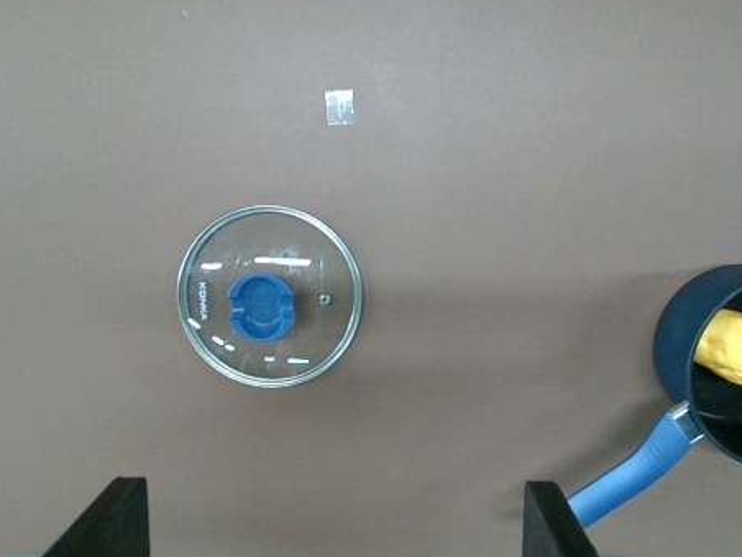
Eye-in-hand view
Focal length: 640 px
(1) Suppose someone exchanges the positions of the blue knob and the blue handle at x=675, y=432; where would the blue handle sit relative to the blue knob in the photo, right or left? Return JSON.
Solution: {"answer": "left"}
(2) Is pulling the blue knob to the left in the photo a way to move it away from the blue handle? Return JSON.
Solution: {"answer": "yes"}
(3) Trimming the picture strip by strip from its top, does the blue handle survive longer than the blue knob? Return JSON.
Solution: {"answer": "yes"}
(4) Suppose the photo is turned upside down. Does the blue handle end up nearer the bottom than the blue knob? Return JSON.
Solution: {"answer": "no"}
